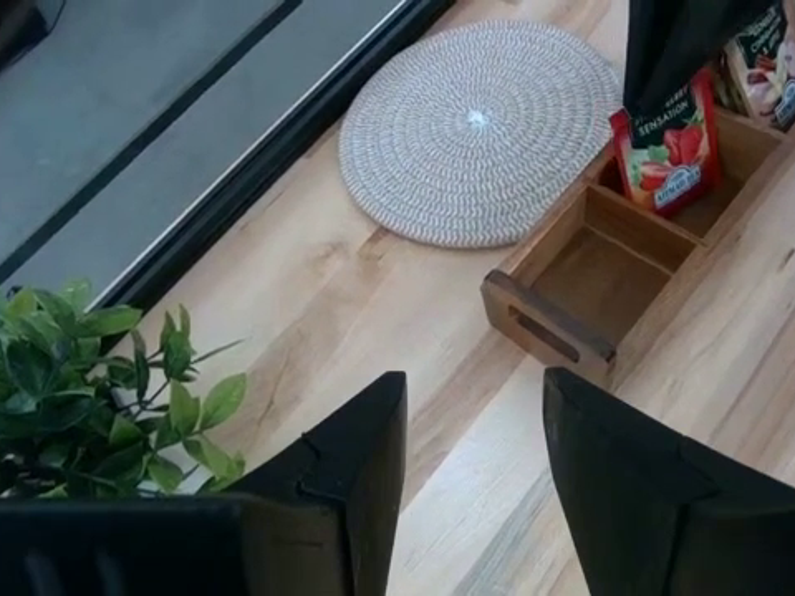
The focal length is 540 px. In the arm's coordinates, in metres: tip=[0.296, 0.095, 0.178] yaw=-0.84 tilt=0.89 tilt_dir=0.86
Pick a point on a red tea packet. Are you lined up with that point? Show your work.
Red tea packet: pixel (666, 139)
Where the gripper would land if lowered straight down: (511, 525)
Error right in the image ≈ 0.098 m
Error up in the image ≈ 0.175 m
Image right, in the arm's axes = (cos(yaw), sin(yaw)) = (cos(-0.84), sin(-0.84)) = (0.667, -0.745)
Image up, in the arm's axes = (-sin(yaw), cos(yaw)) = (0.745, 0.667)
Move = error right * image right + error up * image up = 0.098 * (0.667, -0.745) + 0.175 * (0.745, 0.667) = (0.196, 0.044) m
New position = tip + move = (0.296, 0.095) + (0.196, 0.044) = (0.492, 0.139) m
Length of the move = sqrt(0.196^2 + 0.044^2) = 0.201 m
Lined up (within 0.02 m)? 0.201 >= 0.02, so no
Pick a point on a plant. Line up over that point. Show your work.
Plant: pixel (37, 413)
Where the gripper would land if lowered straight down: (511, 525)
Error right in the image ≈ -0.179 m
Error up in the image ≈ 0.030 m
Image right, in the arm's axes = (cos(yaw), sin(yaw)) = (cos(-0.84), sin(-0.84)) = (0.667, -0.745)
Image up, in the arm's axes = (-sin(yaw), cos(yaw)) = (0.745, 0.667)
Move = error right * image right + error up * image up = -0.179 * (0.667, -0.745) + 0.030 * (0.745, 0.667) = (-0.097, 0.153) m
New position = tip + move = (0.296, 0.095) + (-0.097, 0.153) = (0.199, 0.248) m
Length of the move = sqrt((-0.097)^2 + 0.153^2) = 0.181 m
Lined up to begin with (within 0.02 m)? 0.181 >= 0.02, so no
